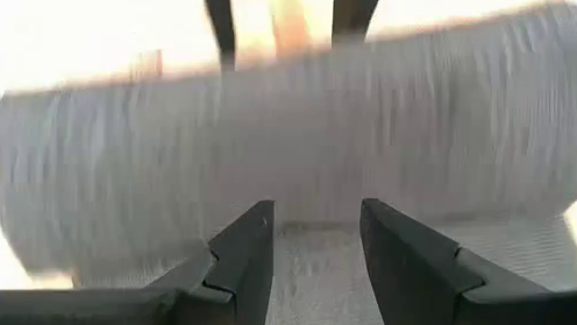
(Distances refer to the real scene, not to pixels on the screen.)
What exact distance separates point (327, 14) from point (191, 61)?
0.091 metres

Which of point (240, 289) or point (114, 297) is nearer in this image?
point (114, 297)

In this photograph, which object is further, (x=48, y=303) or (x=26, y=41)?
(x=26, y=41)

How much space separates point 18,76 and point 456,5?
10.86 inches

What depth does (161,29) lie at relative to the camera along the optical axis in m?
0.234

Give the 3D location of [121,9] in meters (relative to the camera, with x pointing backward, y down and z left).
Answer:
(-0.241, -0.099, 0.109)

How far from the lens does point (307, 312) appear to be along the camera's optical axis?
0.539ft

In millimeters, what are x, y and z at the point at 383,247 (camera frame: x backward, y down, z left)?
(-88, 20, -22)

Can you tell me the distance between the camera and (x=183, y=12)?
24.0 cm

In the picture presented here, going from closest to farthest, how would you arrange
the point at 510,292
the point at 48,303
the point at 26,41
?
the point at 48,303 < the point at 510,292 < the point at 26,41

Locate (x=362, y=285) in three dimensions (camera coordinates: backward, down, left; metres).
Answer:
(-0.169, 0.055, -0.033)

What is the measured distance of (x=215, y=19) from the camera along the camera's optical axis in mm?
148

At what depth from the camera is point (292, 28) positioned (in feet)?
0.766

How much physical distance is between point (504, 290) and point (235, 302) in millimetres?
41

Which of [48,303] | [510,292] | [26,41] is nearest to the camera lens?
[48,303]

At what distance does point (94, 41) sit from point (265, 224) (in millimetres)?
205

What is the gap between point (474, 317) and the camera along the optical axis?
0.055 metres

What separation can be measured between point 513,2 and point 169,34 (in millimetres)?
223

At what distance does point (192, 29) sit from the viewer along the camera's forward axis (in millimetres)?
234

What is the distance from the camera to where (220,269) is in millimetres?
65

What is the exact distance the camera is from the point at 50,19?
23.8 cm

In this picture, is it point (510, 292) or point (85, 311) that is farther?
point (510, 292)

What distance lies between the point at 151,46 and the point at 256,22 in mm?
66
